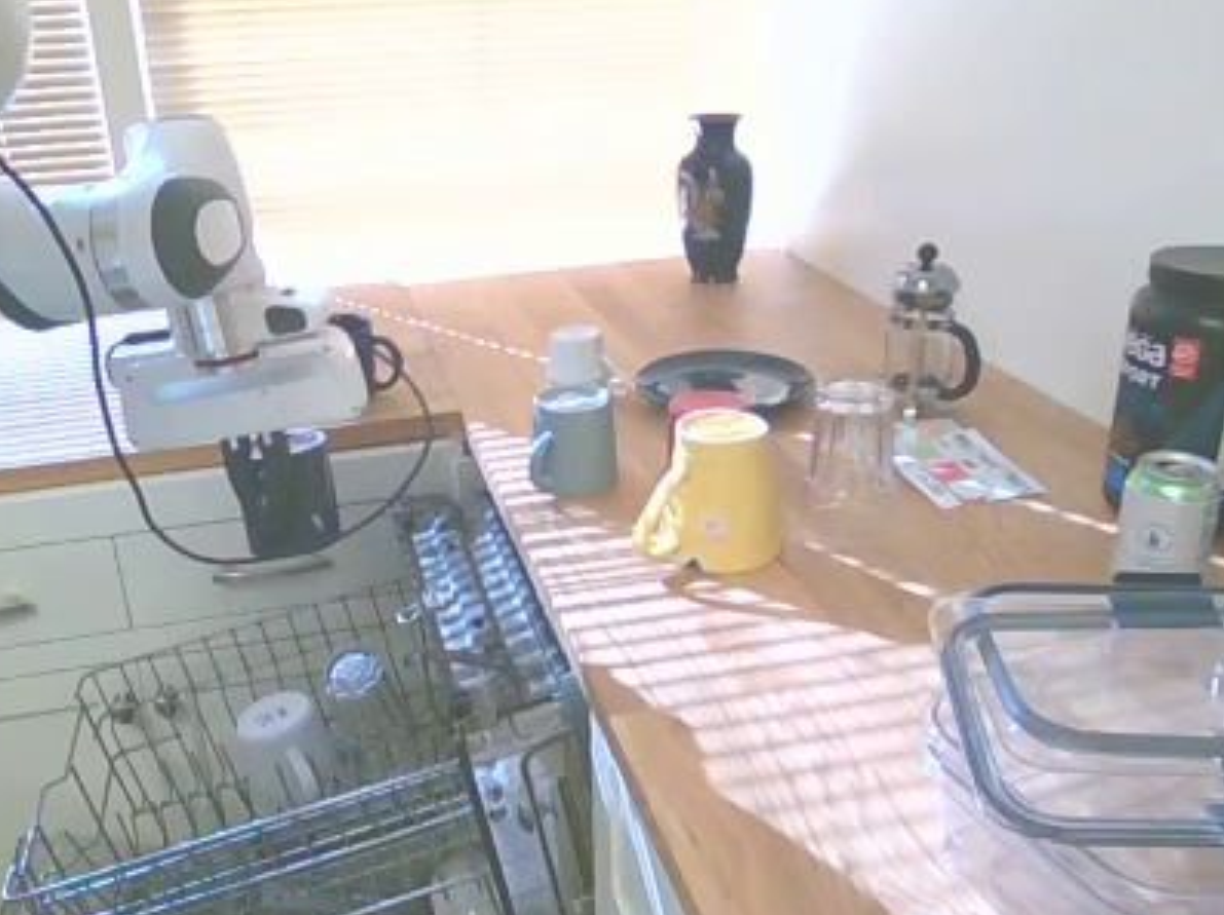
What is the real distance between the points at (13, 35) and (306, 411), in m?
0.39
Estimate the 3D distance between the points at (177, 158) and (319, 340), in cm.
17.3
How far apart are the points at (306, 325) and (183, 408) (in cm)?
13.3
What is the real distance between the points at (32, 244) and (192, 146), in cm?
13.7
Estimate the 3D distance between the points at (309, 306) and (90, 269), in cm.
17.5
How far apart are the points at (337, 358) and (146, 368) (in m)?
0.16
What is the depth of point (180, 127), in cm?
89.1
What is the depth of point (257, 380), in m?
0.98
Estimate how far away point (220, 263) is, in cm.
87.0
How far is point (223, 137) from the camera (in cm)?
92.3
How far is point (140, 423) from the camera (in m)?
1.00
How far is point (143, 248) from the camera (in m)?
0.82
